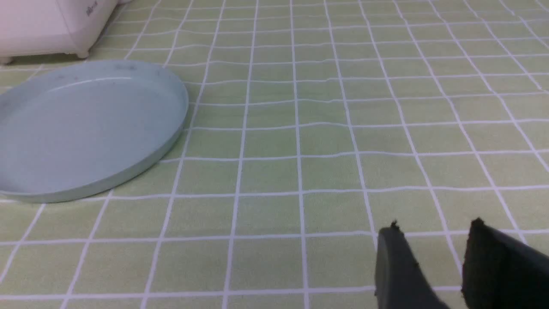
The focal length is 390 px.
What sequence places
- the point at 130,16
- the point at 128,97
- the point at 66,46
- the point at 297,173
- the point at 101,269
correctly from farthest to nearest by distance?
the point at 130,16
the point at 66,46
the point at 128,97
the point at 297,173
the point at 101,269

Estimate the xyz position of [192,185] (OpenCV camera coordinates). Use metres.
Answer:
(-0.070, 0.018, 0.302)

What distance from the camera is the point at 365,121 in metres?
0.348

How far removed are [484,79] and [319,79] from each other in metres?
0.161

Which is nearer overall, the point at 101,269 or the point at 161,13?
the point at 101,269

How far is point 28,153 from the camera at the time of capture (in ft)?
1.097

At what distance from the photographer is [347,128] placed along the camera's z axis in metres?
0.342

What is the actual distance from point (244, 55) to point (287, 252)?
0.904 ft

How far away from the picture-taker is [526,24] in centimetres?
46.2

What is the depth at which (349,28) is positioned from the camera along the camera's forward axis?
0.486 metres

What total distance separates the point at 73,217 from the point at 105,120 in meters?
0.114

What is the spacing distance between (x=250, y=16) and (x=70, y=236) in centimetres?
37.6

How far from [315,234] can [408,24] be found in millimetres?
337

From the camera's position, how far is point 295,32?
1.601 ft

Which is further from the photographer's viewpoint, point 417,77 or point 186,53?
point 186,53

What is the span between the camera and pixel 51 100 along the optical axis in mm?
392

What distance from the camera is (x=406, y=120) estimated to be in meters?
0.344

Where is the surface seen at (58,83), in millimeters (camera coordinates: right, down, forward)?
(-230, -80, 403)

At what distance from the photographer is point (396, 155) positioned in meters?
0.312

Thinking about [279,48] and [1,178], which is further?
[279,48]

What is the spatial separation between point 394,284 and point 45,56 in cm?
51.9

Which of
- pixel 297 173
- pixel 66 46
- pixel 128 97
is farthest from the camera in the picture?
pixel 66 46

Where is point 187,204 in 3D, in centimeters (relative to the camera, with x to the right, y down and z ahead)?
(-7.0, 3.2, 28.7)
